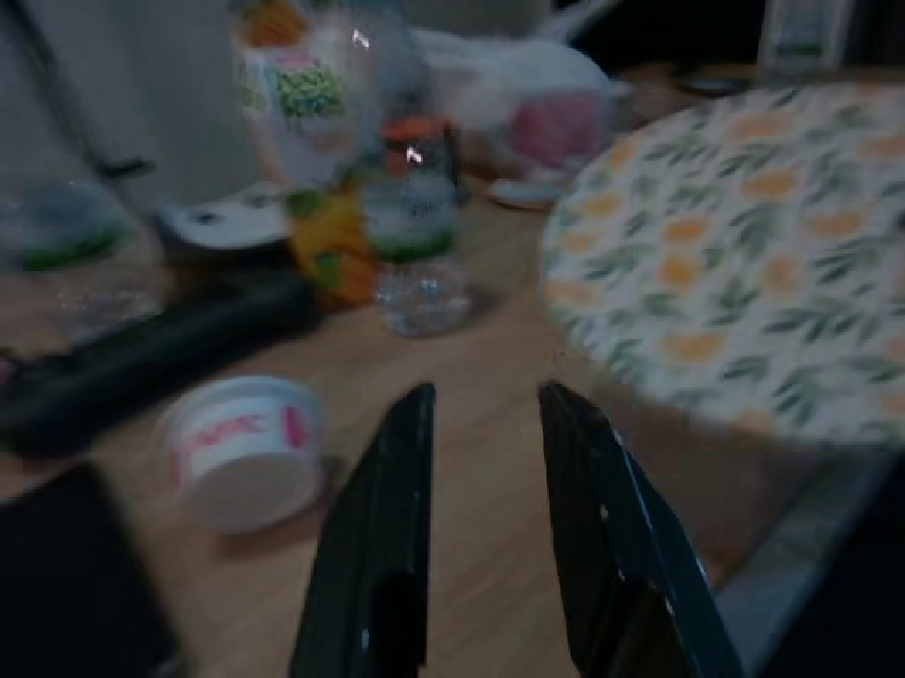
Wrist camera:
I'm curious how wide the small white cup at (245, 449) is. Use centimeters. Around 6.4 cm
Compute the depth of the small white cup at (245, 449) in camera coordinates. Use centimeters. Around 22.1 cm
